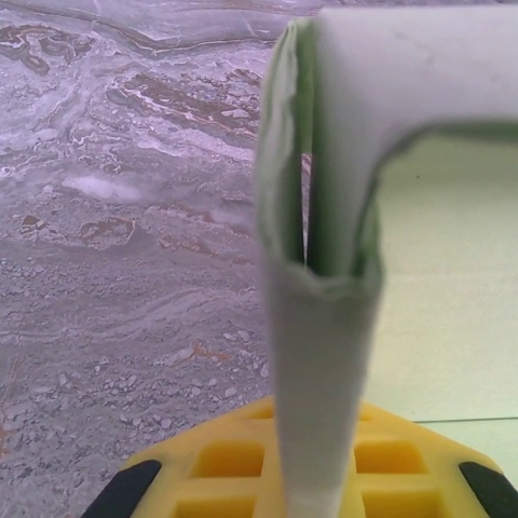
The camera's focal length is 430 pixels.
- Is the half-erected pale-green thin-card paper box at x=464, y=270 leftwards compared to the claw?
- No
